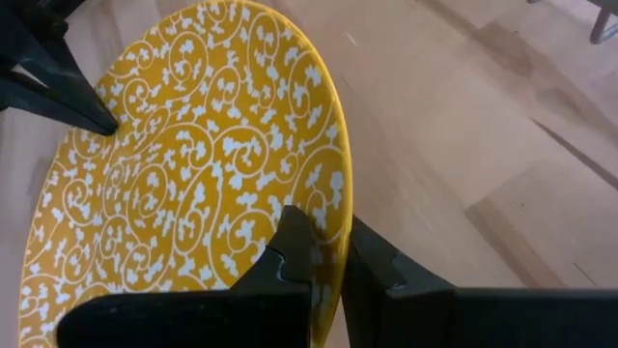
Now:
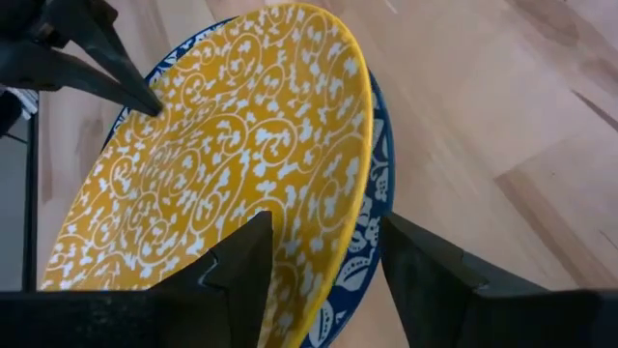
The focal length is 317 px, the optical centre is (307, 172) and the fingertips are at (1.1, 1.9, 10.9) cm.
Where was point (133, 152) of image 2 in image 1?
[83, 174]
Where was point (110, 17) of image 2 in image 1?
[56, 29]
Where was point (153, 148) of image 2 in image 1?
[105, 167]
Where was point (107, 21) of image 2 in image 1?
[52, 33]
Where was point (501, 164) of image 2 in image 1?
[469, 196]
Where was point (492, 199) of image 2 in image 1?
[463, 231]
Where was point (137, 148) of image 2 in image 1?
[87, 169]
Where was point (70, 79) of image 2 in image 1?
[12, 100]
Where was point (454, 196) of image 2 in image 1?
[424, 230]
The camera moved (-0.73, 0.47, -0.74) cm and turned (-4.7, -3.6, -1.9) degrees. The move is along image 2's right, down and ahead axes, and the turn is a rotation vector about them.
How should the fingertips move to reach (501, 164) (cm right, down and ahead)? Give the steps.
In image 1: (469, 196)
Lens distortion: small
Corrected for the turn = (469, 196) rotated by (4.7, 3.6, 1.9) degrees = (494, 176)
Parallax in y = 176 - 164 = 12 px
Pixels from centre = 176 - 172 = 4 px
Depth = (focal length * move down - pixels from centre * move ahead) / parallax = (317 * 0.47 - 4 * (-0.74)) / 12 = (148.99 - (-2.96)) / 12 = 151.95 / 12 = 12.7 cm
Right of the camera = (x - centre x) * depth / focal length = (501 - 307) * 12.7 / 317 = 7.8 cm
Down from the camera = (y - centre y) * depth / focal length = (164 - 172) * 12.7 / 317 = -0.3 cm
From the fingertips = (right, down, depth) - fingertips = (7.8, -0.3, 12.7) - (1.1, 1.9, 10.9) = (6.7, -2.2, 1.8) cm
Would closing now pinch that exact spot? no
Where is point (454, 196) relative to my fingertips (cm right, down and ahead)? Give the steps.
In image 1: (424, 230)
Lens distortion: small
Corrected for the turn = (424, 230) rotated by (4.7, 3.6, 1.9) degrees = (444, 209)
Parallax in y = 209 - 196 = 13 px
Pixels from centre = 209 - 172 = 37 px
Depth = (focal length * move down - pixels from centre * move ahead) / parallax = (317 * 0.47 - 37 * (-0.74)) / 13 = (148.99 - (-27.38)) / 13 = 176.37 / 13 = 13.6 cm
Right of the camera = (x - centre x) * depth / focal length = (454 - 307) * 13.6 / 317 = 6.3 cm
Down from the camera = (y - centre y) * depth / focal length = (196 - 172) * 13.6 / 317 = 1.0 cm
From the fingertips = (right, down, depth) - fingertips = (6.3, 1.0, 13.6) - (1.1, 1.9, 10.9) = (5.2, -0.9, 2.7) cm
Would closing now pinch that exact spot? no
